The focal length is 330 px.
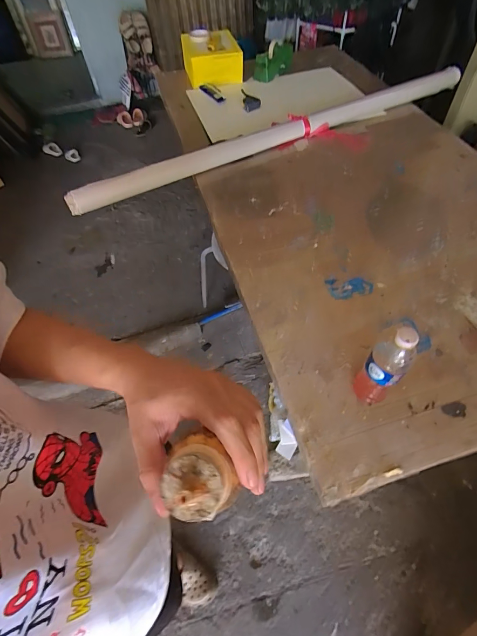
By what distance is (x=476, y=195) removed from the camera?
0.984 meters

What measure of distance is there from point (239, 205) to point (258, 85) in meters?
0.814

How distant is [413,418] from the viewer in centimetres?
61.8

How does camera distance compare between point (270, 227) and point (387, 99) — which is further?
point (387, 99)

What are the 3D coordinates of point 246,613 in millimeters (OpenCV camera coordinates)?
(26, 914, 1035)

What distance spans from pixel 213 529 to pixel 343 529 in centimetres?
45.2

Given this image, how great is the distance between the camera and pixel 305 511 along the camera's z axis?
1.188 m

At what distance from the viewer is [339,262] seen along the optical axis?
829mm

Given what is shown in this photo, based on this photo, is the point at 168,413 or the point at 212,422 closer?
the point at 212,422

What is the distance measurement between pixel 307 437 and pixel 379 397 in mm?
164

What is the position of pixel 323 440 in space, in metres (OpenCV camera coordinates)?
(0.152, 0.219, 0.598)

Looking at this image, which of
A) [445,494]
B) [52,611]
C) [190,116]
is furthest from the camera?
[190,116]

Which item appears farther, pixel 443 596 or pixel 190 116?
pixel 190 116

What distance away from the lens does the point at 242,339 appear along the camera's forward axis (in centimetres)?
161.0

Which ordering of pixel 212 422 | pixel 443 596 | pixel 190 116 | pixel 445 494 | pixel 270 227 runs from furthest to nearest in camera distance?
pixel 190 116 → pixel 445 494 → pixel 443 596 → pixel 270 227 → pixel 212 422

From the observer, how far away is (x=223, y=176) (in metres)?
1.073

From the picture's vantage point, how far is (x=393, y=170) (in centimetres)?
104.6

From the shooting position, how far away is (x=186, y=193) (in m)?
2.059

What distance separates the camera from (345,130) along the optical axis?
1.170m

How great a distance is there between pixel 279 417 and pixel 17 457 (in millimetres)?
938

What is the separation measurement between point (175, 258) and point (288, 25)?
1.738 m

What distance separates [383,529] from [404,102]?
1.540m

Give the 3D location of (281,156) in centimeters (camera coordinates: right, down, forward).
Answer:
(14.5, -53.9, 112.1)
